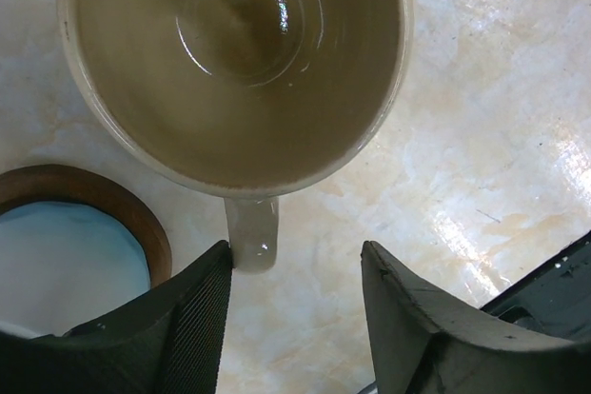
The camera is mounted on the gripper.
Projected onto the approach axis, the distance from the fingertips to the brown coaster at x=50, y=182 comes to 2 in.
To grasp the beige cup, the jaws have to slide left.
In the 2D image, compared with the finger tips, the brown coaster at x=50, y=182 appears higher.
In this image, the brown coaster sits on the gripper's left.
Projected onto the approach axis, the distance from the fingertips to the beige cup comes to 3 in.
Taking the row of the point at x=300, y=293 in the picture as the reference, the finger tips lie above it.
